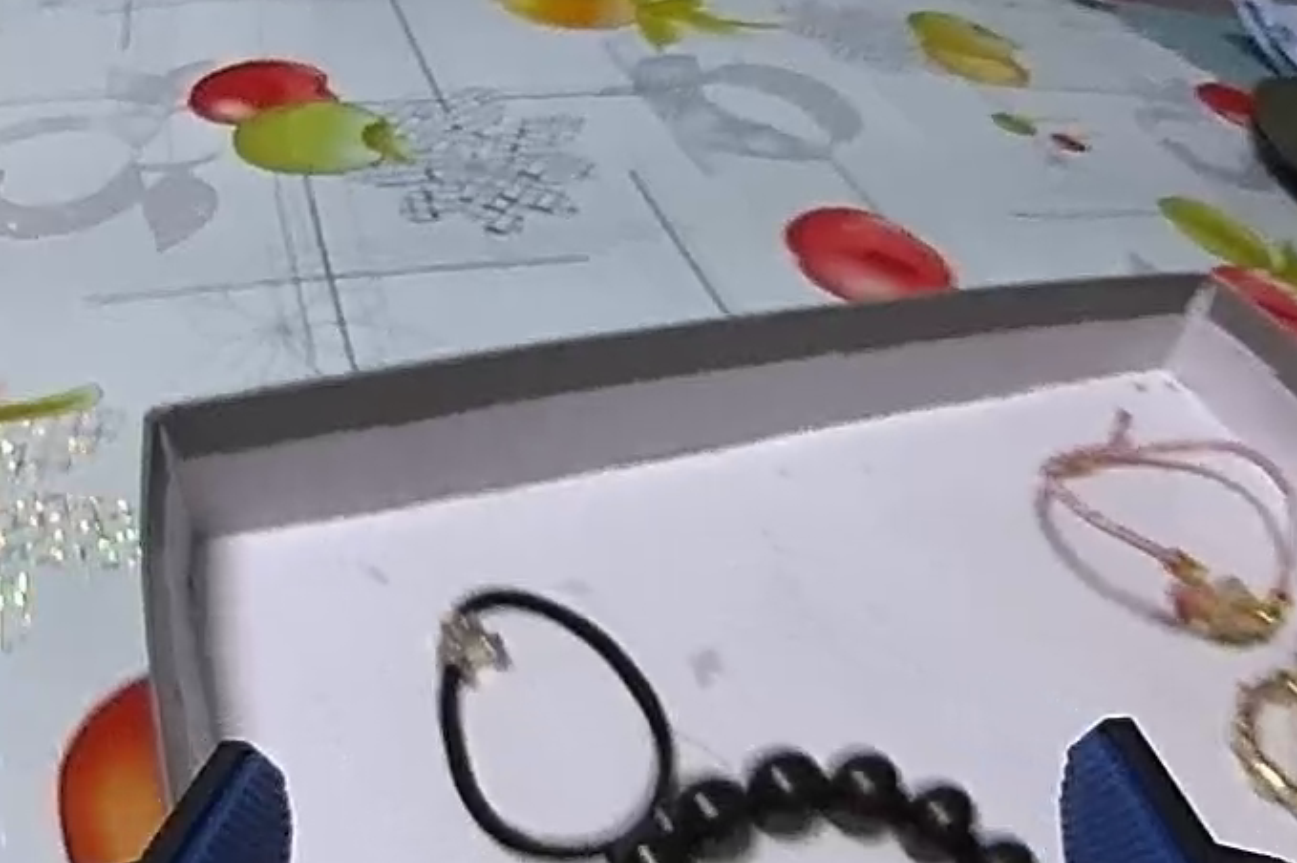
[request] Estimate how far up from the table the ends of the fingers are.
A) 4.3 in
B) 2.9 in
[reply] B) 2.9 in
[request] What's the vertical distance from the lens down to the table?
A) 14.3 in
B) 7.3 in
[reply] B) 7.3 in
